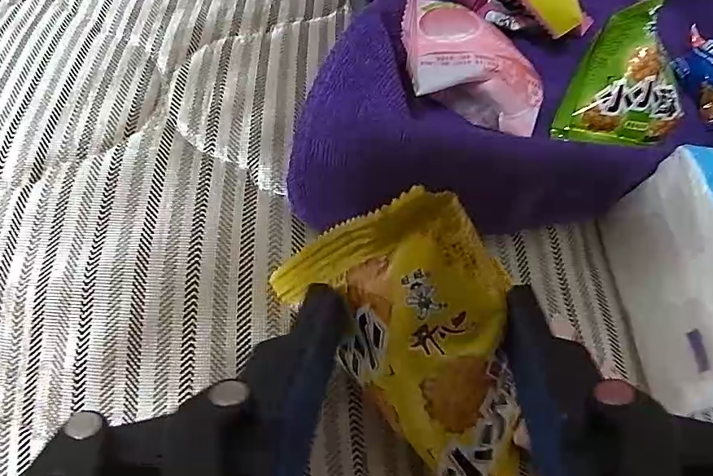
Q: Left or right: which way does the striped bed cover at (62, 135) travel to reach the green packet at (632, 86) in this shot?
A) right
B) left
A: A
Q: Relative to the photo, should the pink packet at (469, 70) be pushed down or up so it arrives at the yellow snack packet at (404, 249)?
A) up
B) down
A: B
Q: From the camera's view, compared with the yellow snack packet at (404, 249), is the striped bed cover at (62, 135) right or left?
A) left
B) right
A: A
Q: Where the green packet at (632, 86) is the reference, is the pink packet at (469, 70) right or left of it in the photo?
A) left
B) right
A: A
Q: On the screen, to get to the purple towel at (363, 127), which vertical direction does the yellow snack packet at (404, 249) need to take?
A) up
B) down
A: A
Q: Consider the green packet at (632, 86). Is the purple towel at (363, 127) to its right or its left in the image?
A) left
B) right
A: A
